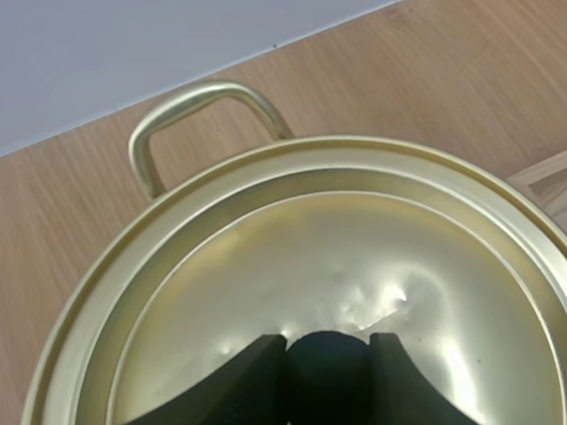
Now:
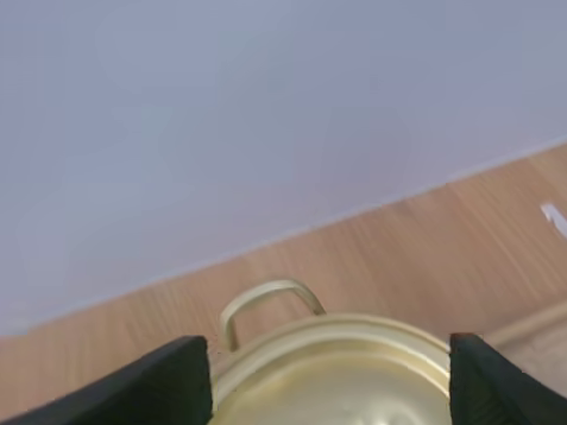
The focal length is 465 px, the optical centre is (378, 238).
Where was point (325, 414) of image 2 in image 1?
[303, 281]
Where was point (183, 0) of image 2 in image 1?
out of view
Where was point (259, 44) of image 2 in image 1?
out of view
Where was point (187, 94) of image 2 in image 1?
out of view
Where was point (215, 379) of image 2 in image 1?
[128, 238]
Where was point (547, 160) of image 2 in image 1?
out of view
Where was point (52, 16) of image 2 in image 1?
out of view
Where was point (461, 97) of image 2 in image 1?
out of view
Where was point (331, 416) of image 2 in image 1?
[312, 282]
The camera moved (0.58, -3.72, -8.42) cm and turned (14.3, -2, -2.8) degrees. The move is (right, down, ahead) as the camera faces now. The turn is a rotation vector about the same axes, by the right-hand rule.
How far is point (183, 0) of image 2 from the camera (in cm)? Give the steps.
In image 1: out of view, so can't triangulate
Depth by eye ≈ 21.0 cm
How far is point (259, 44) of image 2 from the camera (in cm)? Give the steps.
In image 1: out of view, so can't triangulate
Depth by eye ≈ 24.2 cm
